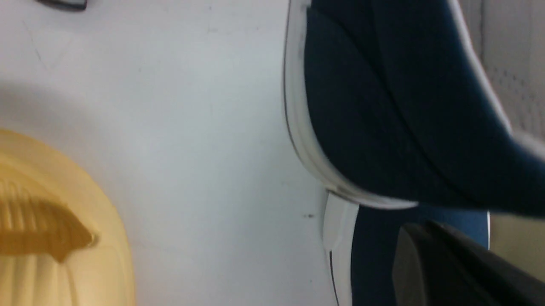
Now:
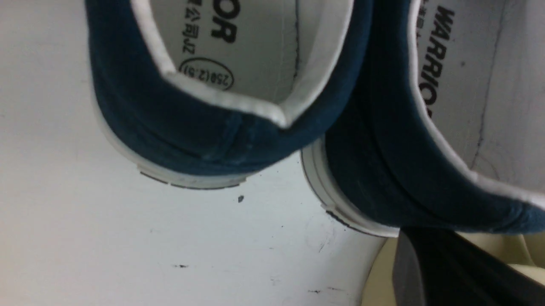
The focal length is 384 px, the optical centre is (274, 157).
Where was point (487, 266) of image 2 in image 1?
on the gripper
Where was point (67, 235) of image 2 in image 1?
[207, 187]
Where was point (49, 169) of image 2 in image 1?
[185, 124]
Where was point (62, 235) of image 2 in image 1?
[203, 187]
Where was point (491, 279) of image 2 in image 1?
on the gripper
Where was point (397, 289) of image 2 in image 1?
on the gripper
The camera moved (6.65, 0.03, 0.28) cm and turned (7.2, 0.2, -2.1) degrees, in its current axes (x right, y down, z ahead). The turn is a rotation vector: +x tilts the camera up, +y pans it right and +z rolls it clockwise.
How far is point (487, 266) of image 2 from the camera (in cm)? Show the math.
Match in image 1: it moves with the camera, so can't triangulate
Depth by eye ≈ 9.4 cm
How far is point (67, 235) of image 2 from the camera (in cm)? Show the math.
Match in image 1: (207, 187)
Lens distortion: small
With the camera's turn undone = (207, 187) rotated by (-7.2, -0.2, 2.1) degrees = (202, 234)
Disparity in x = 202 − 67 = 135 px
Pixels from centre = 202 − 274 = -72 px
Depth = (focal length × move right − pixels from centre × move ahead) ÷ disparity = (384 × 6.65 − (-72) × 0.28) ÷ 135 = (2553.6 − (-20.16)) ÷ 135 = 2573.76 ÷ 135 = 19.1 cm
